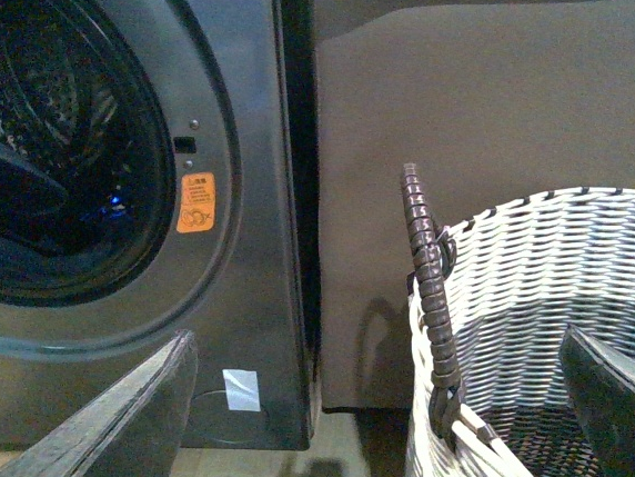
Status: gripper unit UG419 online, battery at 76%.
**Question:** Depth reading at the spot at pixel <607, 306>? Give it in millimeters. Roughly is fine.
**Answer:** 447

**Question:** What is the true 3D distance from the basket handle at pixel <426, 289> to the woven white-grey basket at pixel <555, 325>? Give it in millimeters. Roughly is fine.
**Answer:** 334

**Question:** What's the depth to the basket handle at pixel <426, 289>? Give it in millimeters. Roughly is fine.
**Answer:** 195

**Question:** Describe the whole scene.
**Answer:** A grey machine with a large round opening stands on the left, with an orange label and a small pale square on its front. A white and dark woven basket with a dark wrapped handle is on the right, in front of a plain grey-brown panel. Dark gripper fingers reach in from both sides of the view.

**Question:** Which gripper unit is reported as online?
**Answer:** The gripper unit reported as online is UG419.

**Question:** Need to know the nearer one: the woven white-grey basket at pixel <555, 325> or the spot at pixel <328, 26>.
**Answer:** spot at pixel <328, 26>

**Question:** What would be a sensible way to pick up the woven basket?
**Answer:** Grip its handle and lift gently

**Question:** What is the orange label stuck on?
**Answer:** The front of the grey machine

